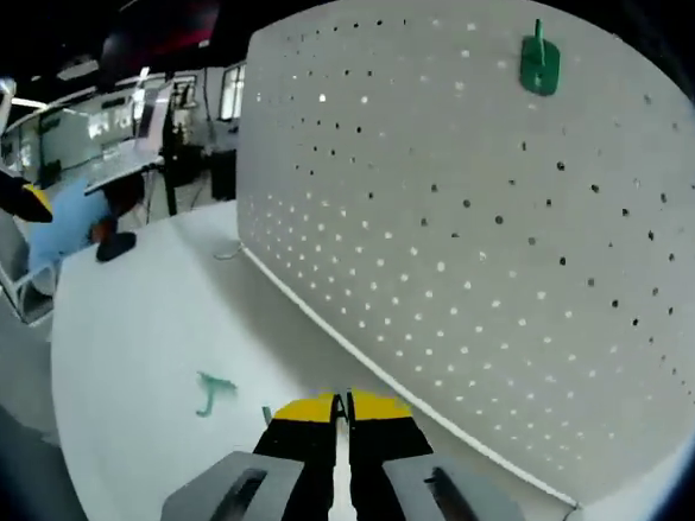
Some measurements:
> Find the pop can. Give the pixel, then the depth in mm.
This image doesn't seem to have a pop can in it.
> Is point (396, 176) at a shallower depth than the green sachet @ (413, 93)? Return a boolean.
I'd need a view that shows the green sachet, and this one doesn't.
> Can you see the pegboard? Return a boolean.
true
